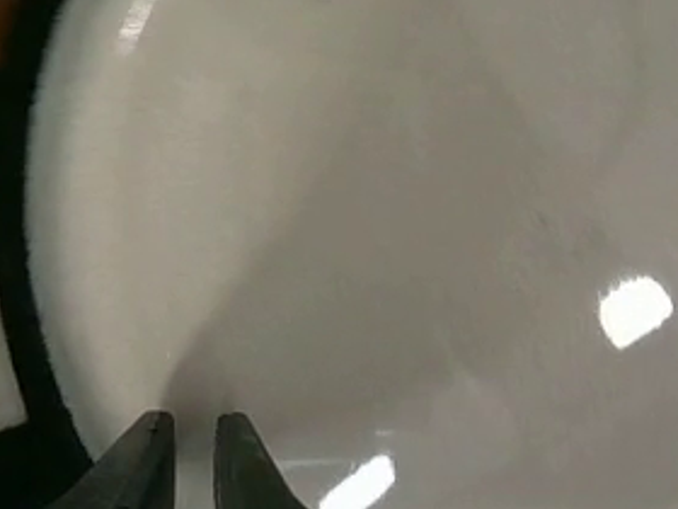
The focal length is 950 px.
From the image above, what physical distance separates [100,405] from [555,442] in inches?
2.76

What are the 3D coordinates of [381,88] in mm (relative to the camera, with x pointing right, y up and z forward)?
(6, 23, 138)

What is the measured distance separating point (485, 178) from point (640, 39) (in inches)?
1.10

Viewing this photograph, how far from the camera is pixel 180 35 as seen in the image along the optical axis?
0.444ft

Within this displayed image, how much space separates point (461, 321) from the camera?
14.4 cm

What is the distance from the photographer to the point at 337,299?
0.467 feet

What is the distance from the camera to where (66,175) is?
138 mm

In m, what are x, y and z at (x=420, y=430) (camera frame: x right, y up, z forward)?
(0.012, -0.027, 0.147)

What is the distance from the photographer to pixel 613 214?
0.14m

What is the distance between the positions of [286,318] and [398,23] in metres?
0.04

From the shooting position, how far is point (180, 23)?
135 mm

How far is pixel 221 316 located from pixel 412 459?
0.04 meters

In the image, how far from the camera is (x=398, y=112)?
139mm

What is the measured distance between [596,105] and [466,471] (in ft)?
0.19

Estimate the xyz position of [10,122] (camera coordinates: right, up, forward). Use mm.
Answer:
(-47, 19, 134)

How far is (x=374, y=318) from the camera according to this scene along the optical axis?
0.470ft

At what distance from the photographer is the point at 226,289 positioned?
0.464 feet
